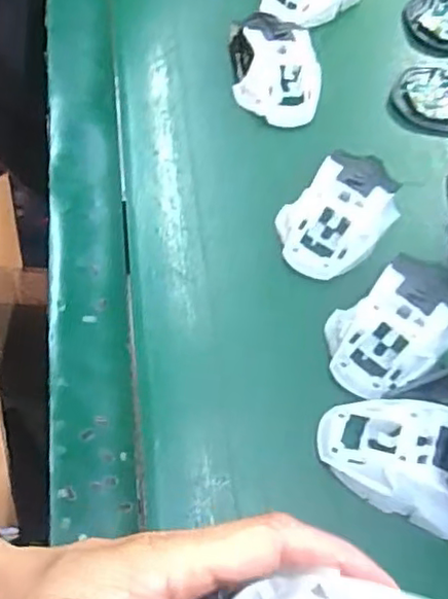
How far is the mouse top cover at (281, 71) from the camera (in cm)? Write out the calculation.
Edge pixels: (275, 18), (275, 127)
Physical size ~ 8.7 cm
Apparent size = 127 - 18 = 109 px
Focal length ~ 640 px
Distance from the camera = focal length * physical size / apparent size = 640 * 8.7 / 109 = 51.1 cm
